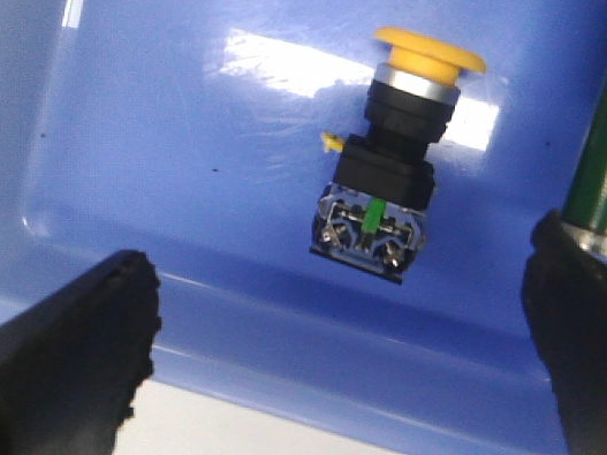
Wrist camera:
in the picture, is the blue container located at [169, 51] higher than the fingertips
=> Yes.
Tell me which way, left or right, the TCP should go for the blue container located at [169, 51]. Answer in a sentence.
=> The side of the gripper that the blue container is on is the left.
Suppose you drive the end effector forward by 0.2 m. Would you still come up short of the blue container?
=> No
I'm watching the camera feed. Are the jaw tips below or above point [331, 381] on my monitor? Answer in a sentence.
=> The jaw tips appear above point [331, 381] in the photo.
